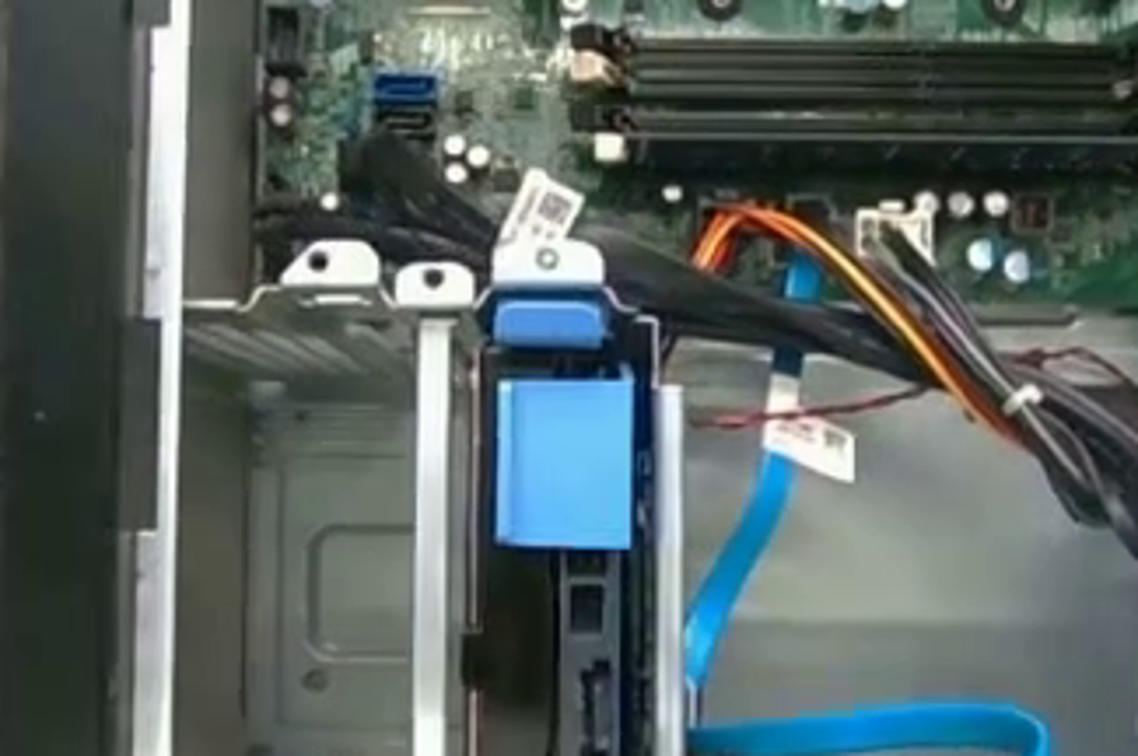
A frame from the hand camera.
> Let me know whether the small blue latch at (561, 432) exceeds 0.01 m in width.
yes
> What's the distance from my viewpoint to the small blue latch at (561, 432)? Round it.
22 cm
